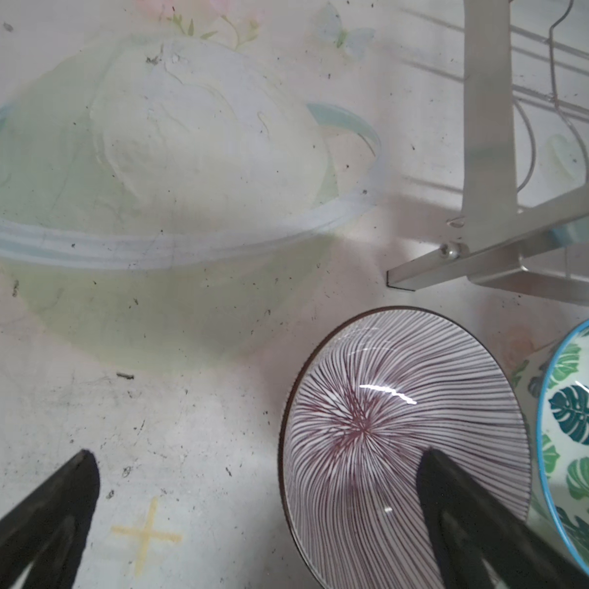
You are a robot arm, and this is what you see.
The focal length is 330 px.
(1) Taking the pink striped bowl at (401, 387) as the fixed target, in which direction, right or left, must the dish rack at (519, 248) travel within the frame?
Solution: left
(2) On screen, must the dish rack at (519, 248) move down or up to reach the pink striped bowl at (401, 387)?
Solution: down
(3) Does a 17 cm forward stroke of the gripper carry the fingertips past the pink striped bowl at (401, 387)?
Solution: yes
